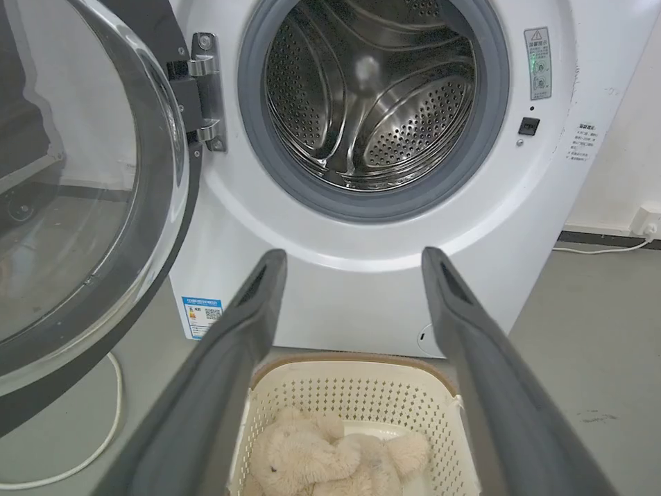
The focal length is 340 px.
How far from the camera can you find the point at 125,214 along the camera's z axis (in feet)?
1.086

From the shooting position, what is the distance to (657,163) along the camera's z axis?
35.16 inches

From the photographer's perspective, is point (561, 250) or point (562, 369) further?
point (561, 250)

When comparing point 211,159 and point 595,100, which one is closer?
point 595,100

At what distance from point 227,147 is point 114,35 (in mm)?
226

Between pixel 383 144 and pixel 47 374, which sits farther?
pixel 383 144

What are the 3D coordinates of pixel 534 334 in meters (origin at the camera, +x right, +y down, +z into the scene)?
(0.470, 0.202, 0.744)

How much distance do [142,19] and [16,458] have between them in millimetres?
626

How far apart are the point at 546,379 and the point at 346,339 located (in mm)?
419

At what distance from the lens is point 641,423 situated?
569mm

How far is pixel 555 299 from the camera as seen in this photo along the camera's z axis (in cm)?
84.2

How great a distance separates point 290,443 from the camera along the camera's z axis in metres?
0.428

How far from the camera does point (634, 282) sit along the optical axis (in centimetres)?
89.8

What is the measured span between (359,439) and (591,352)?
60.0cm

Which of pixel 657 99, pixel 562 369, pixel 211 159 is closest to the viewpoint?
pixel 211 159

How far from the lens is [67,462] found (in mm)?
515

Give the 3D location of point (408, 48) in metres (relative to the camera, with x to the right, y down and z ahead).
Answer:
(0.158, -0.408, 0.668)

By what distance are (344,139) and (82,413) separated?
716 millimetres

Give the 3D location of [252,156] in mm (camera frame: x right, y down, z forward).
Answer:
(-107, -125, 472)

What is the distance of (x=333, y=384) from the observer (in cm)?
52.5

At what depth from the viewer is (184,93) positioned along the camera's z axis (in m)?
0.376

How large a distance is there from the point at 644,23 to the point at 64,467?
0.935 metres

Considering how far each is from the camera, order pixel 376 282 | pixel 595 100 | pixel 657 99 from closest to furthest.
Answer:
pixel 595 100 → pixel 376 282 → pixel 657 99
